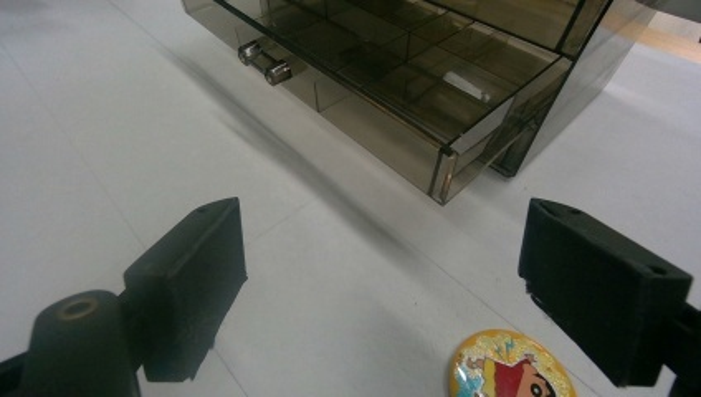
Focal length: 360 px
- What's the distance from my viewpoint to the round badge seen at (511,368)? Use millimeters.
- 132 mm
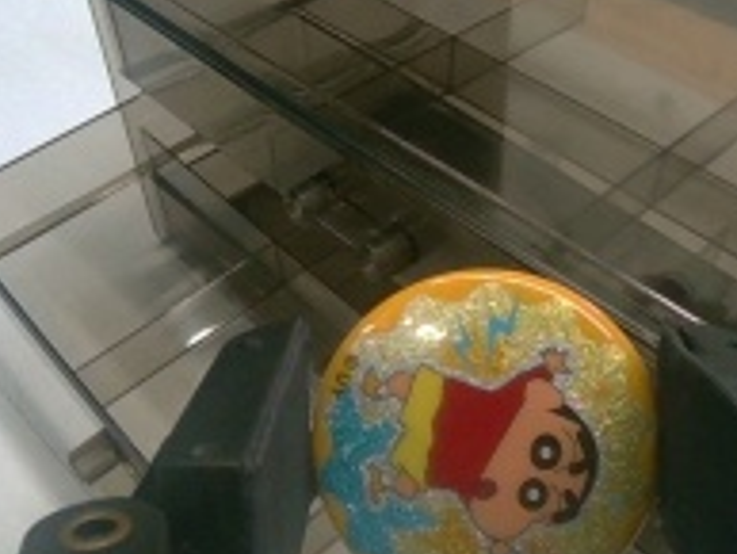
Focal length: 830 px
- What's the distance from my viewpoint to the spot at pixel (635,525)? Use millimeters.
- 88 mm
